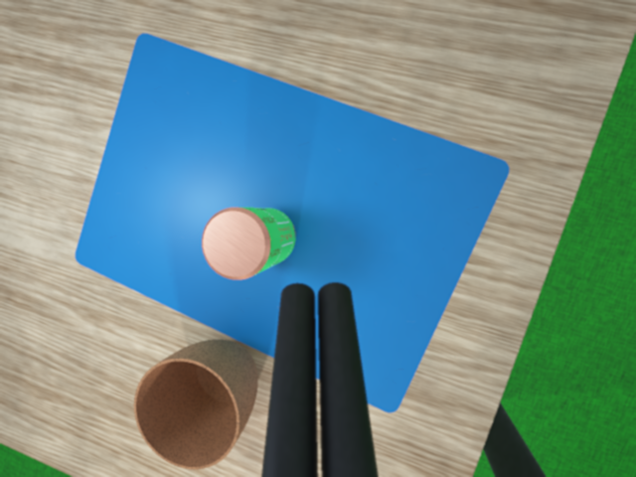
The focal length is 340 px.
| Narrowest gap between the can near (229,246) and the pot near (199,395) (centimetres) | 10.0 |
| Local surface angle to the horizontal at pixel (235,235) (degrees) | 0 |
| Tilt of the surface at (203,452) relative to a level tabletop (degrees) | 88 |
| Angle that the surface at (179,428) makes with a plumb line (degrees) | 5 |
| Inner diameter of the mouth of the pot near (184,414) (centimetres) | 12.1 |
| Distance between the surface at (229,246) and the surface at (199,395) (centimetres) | 25.8 |
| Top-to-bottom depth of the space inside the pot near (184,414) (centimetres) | 9.9 |
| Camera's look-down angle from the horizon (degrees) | 78 |
